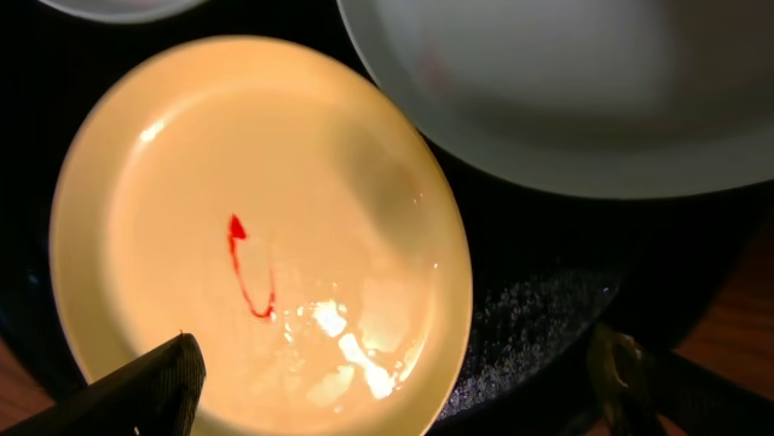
The lateral move that lines the hand up with the yellow plate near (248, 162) is 57 millimeters to the left.
The camera is separated from the yellow plate by 165 millimeters.
